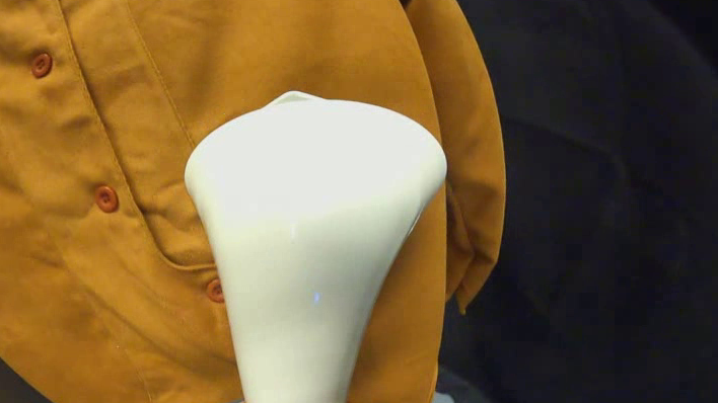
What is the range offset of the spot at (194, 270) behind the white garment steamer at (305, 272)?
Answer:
0.050m
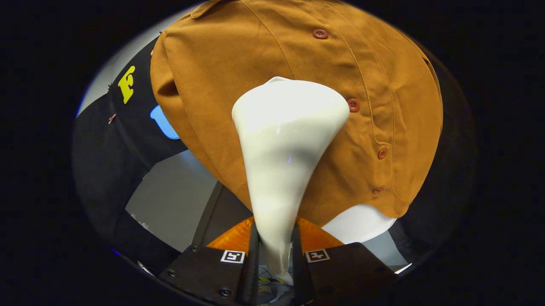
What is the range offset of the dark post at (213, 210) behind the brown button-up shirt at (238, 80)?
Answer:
0.054m
